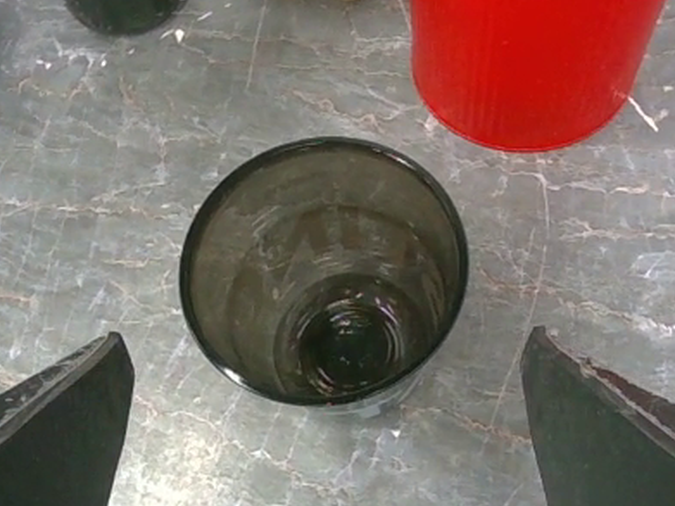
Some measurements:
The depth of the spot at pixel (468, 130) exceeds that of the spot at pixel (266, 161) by 9.8 centimeters.
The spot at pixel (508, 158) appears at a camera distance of 34.3 centimeters.
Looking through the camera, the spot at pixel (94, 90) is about 38.7 centimeters away.
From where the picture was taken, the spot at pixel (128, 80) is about 38.7 centimeters away.
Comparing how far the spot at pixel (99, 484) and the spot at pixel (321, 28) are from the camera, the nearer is the spot at pixel (99, 484).
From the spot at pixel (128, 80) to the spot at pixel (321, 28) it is 10.4 centimeters.
